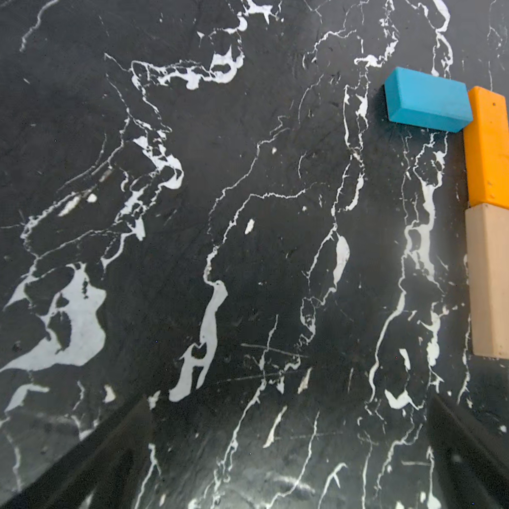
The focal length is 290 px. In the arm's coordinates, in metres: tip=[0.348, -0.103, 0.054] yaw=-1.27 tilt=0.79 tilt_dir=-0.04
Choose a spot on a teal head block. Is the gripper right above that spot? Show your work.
Teal head block: at (426, 99)
Where the gripper would land: (261, 386)
Gap right in the picture ~ 0.106 m
Gap up in the picture ~ 0.163 m
Picture right, in the arm's axes = (cos(yaw), sin(yaw)) = (cos(-1.27), sin(-1.27)) = (0.296, -0.955)
Picture up, in the arm's axes = (-sin(yaw), cos(yaw)) = (0.955, 0.296)
Move = gap right * picture right + gap up * picture up = 0.106 * (0.296, -0.955) + 0.163 * (0.955, 0.296) = (0.187, -0.053) m
Goal = tip + move = (0.348, -0.103) + (0.187, -0.053) = (0.535, -0.156) m
Length of the move = sqrt(0.187**2 + (-0.053)**2) = 0.194 m
Lined up (within 0.02 m)? 0.194 >= 0.02, so no
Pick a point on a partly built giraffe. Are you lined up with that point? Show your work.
Partly built giraffe: at (491, 211)
Where the gripper would land: (261, 386)
Gap right in the picture ~ 0.147 m
Gap up in the picture ~ 0.093 m
Picture right, in the arm's axes = (cos(yaw), sin(yaw)) = (cos(-1.27), sin(-1.27)) = (0.296, -0.955)
Picture up, in the arm's axes = (-sin(yaw), cos(yaw)) = (0.955, 0.296)
Move = gap right * picture right + gap up * picture up = 0.147 * (0.296, -0.955) + 0.093 * (0.955, 0.296) = (0.132, -0.113) m
Goal = tip + move = (0.348, -0.103) + (0.132, -0.113) = (0.480, -0.216) m
Length of the move = sqrt(0.132**2 + (-0.113)**2) = 0.174 m
Lined up (within 0.02 m)? 0.174 >= 0.02, so no
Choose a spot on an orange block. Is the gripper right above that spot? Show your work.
Orange block: at (490, 147)
Where the gripper would land: (261, 386)
Gap right in the picture ~ 0.157 m
Gap up in the picture ~ 0.139 m
Picture right, in the arm's axes = (cos(yaw), sin(yaw)) = (cos(-1.27), sin(-1.27)) = (0.296, -0.955)
Picture up, in the arm's axes = (-sin(yaw), cos(yaw)) = (0.955, 0.296)
Move = gap right * picture right + gap up * picture up = 0.157 * (0.296, -0.955) + 0.139 * (0.955, 0.296) = (0.179, -0.109) m
Goal = tip + move = (0.348, -0.103) + (0.179, -0.109) = (0.527, -0.212) m
Length of the move = sqrt(0.179**2 + (-0.109)**2) = 0.210 m
Lined up (within 0.02 m)? 0.210 >= 0.02, so no
